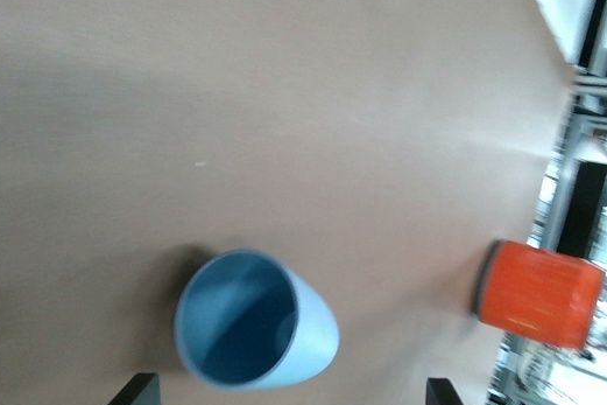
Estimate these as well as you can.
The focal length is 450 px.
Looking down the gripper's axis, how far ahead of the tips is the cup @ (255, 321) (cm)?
Roughly 14.4 cm ahead of the tips.

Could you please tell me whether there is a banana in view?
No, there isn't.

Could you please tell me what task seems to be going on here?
Possibly reaching for a blue cup

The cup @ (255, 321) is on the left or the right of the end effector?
Left!

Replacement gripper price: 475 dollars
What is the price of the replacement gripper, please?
475 dollars

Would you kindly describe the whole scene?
A light blue cup sits on a plain beige surface, with its open top facing the camera and the tips of dark gripper fingers showing at the bottom edge. To the right is a red-orange cylindrical object with a dark band at one end. Beyond the edge of the surface, the background is blurry and cluttered.

